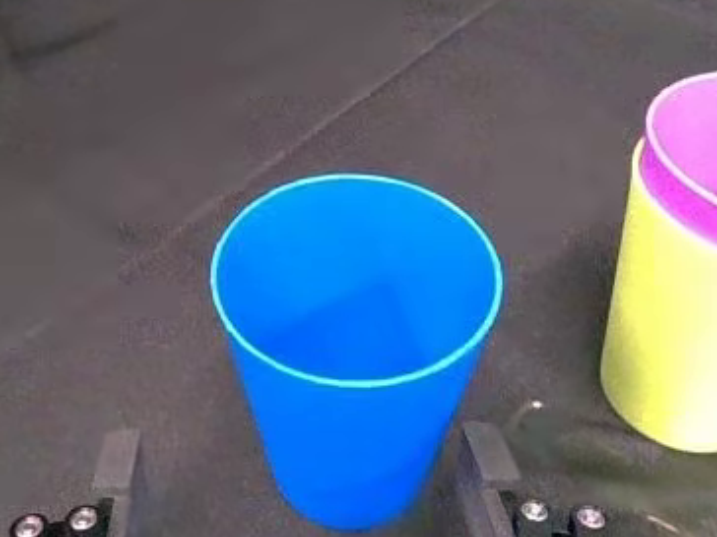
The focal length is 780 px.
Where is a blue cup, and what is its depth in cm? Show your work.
Location: (355, 284)
Endpoints: (321, 177), (424, 479)
Size in the image = sqrt((424 - 321)**2 + (479 - 177)**2) = 319 px
Physical size ~ 8.2 cm
Depth = focal length * physical size / size in the image = 780 * 8.2 / 319 = 20.1 cm
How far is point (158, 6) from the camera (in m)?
0.444
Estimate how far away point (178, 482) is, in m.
0.225
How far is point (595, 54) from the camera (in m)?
0.380
